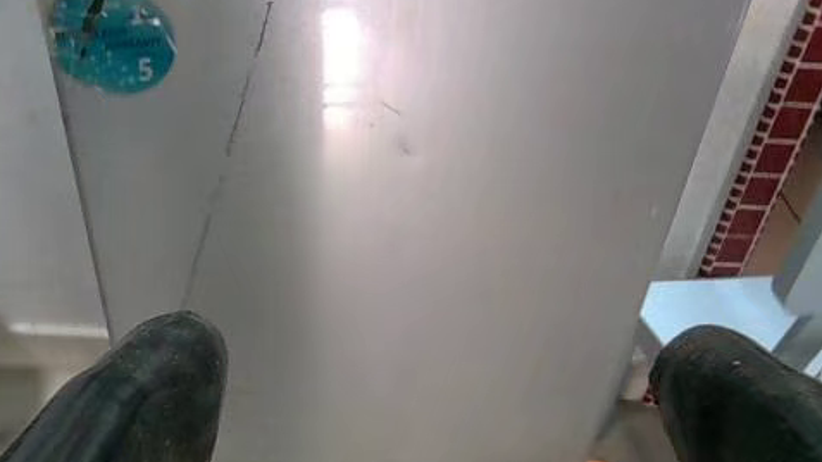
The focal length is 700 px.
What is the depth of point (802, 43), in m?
0.852
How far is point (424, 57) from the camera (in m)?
0.430
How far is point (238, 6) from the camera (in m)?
0.403
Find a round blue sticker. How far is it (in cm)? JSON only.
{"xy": [112, 38], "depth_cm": 40.8}
